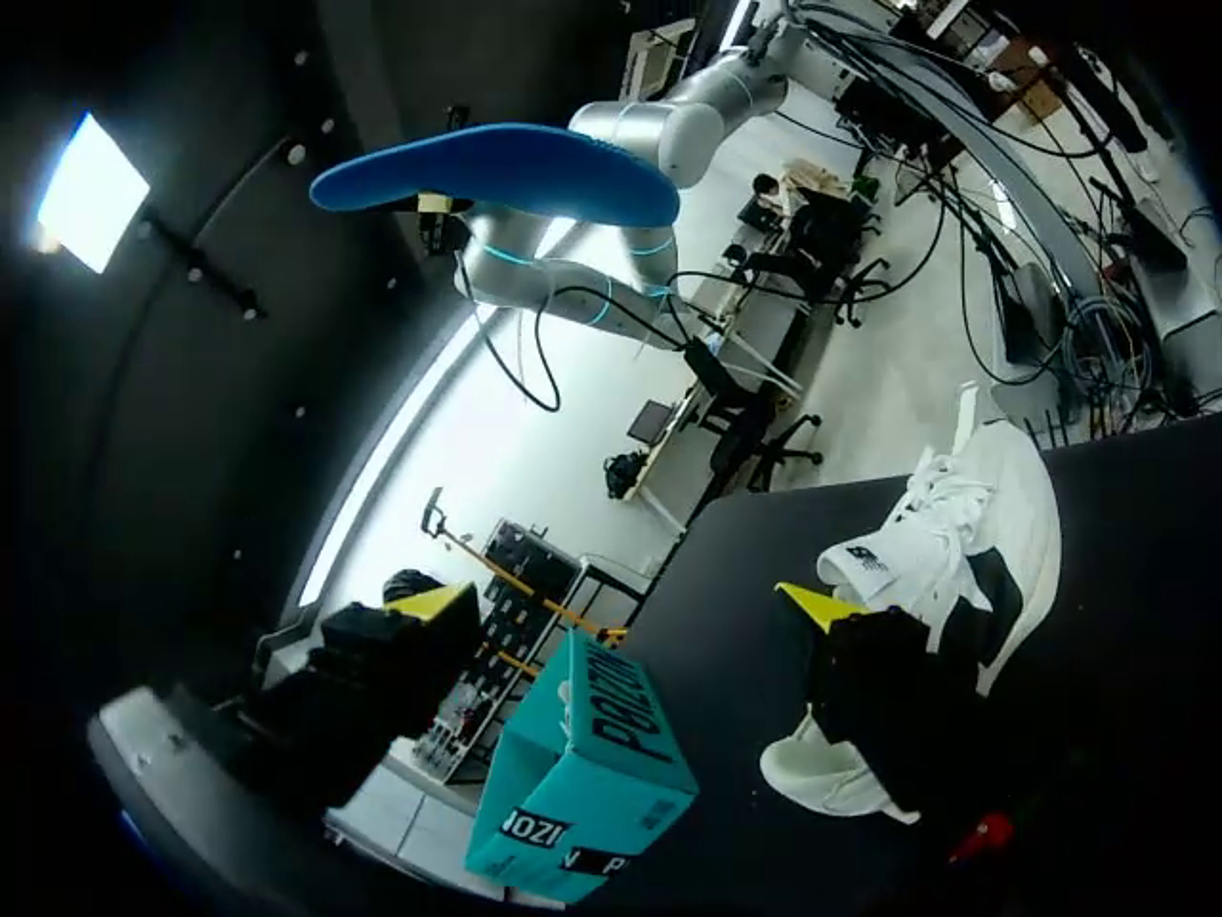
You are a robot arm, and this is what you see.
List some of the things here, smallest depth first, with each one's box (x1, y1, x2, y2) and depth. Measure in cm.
blue shoe insole: [311, 124, 680, 227], 18.1 cm
black office chair: [693, 395, 823, 518], 224.8 cm
black office chair: [789, 187, 878, 267], 231.8 cm
black office chair: [834, 258, 892, 329], 275.3 cm
black backpack: [603, 451, 647, 501], 304.1 cm
computer monitor: [628, 401, 674, 447], 320.1 cm
white desk: [624, 225, 804, 535], 356.4 cm

